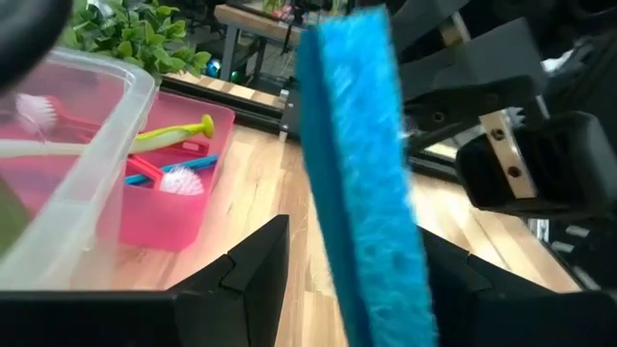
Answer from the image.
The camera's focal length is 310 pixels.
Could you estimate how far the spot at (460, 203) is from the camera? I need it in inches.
19.5 inches
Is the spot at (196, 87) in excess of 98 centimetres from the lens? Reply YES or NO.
NO
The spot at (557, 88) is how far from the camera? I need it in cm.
46.5 centimetres
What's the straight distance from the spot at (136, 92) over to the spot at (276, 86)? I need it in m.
2.459 metres
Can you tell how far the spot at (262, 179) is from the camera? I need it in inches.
15.6 inches
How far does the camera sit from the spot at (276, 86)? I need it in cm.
252.1 centimetres
